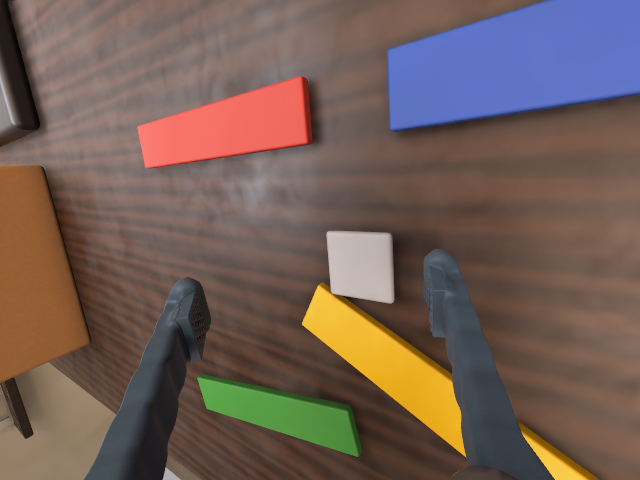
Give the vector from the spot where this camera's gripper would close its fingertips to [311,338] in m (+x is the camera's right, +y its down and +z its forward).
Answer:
(-0.004, 0.060, 0.091)

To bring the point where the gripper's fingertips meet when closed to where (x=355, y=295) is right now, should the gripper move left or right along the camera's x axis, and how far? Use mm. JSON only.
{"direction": "right", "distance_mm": 29}

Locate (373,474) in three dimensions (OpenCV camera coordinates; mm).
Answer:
(47, 206, 263)

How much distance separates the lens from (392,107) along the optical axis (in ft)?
0.58

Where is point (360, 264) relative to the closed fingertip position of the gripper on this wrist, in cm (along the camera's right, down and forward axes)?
(3.2, -1.1, 3.4)

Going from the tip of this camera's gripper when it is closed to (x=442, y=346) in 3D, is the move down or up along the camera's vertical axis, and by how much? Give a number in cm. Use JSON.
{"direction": "down", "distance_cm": 4.4}

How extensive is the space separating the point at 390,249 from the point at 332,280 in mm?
53

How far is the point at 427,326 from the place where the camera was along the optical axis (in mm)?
204

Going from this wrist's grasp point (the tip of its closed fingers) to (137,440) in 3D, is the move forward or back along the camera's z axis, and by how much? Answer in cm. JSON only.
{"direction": "back", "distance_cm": 9.3}

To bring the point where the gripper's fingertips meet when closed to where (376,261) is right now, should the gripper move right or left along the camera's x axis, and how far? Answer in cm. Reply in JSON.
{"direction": "right", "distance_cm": 4.2}

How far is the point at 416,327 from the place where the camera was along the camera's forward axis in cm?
20.9

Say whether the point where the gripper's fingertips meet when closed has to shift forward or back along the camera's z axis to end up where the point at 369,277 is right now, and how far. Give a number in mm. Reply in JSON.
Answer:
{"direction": "forward", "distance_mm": 33}

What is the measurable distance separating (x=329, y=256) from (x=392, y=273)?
0.158ft

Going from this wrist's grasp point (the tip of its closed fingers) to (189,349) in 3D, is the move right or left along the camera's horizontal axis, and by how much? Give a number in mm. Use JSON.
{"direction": "left", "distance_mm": 58}

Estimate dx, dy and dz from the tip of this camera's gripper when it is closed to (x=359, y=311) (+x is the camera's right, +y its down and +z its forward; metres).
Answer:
(0.033, 0.026, 0.051)

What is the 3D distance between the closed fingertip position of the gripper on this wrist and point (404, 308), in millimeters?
75

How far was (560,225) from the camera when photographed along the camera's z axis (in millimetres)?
153

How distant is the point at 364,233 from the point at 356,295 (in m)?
0.05

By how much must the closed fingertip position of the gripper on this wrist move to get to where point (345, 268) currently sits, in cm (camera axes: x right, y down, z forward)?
(2.2, -0.7, 4.2)

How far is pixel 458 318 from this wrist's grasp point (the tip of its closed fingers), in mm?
83
